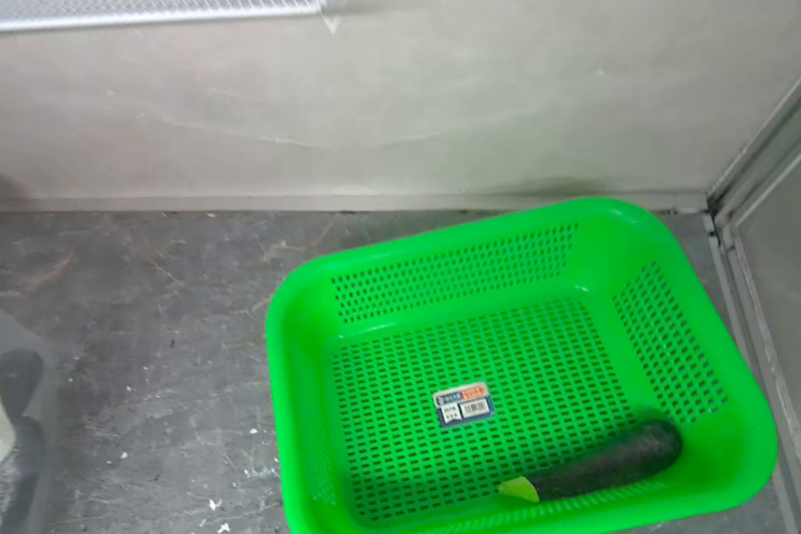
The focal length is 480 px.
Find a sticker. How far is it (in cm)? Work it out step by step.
Pixel: (461, 404)
Edge pixels: (438, 411), (490, 398)
Span in the image = √((490 − 438)² + (411 − 398)²) = 54 px
Physical span ≈ 5.4 cm
Depth = focal length × physical span / span in the image = 480 × 5.4 / 54 = 48.0 cm
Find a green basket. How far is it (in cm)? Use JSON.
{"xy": [553, 302], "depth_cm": 51.7}
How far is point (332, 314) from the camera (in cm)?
49.6
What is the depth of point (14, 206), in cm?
65.4
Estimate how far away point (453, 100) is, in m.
0.490
